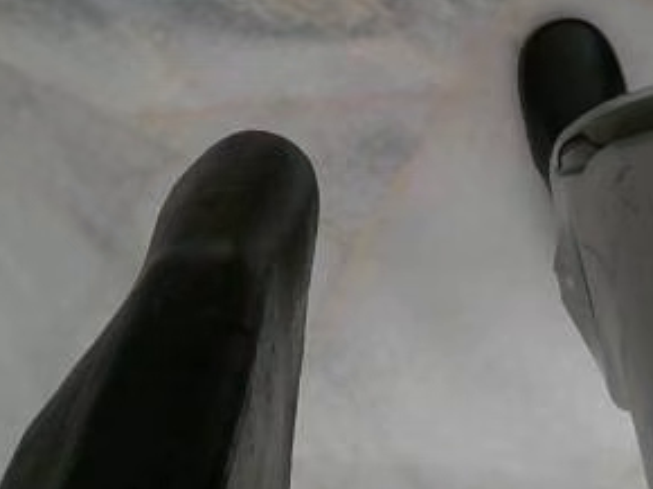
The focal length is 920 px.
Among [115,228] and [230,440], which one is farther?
[115,228]

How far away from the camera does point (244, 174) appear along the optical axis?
0.092m

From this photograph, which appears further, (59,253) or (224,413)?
(59,253)

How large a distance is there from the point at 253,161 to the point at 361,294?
577 millimetres

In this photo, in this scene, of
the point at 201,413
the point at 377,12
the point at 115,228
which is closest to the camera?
the point at 201,413

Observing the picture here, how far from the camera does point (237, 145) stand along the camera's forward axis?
0.329ft

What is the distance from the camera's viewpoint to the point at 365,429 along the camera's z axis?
698mm

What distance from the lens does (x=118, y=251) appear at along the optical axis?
27.64 inches

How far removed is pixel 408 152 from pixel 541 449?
0.790ft

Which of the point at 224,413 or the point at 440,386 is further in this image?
the point at 440,386

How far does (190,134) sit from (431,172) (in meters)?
0.175

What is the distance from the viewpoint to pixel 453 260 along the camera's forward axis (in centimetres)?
65.0

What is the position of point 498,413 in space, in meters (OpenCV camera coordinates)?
(0.127, 0.124, 0.675)

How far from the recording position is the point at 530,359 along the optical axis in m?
0.659

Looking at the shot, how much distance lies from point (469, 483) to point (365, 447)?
0.082 metres

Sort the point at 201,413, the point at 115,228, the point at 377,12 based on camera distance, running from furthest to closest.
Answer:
the point at 115,228 > the point at 377,12 > the point at 201,413

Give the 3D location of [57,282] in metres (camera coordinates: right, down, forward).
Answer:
(-0.200, 0.028, 0.719)

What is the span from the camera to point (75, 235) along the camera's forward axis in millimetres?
706

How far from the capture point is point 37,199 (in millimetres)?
705

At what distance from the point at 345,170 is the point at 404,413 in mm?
187

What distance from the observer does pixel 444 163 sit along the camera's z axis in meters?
0.632

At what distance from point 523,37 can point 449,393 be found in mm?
263

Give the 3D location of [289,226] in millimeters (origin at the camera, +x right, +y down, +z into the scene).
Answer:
(-3, -2, 89)
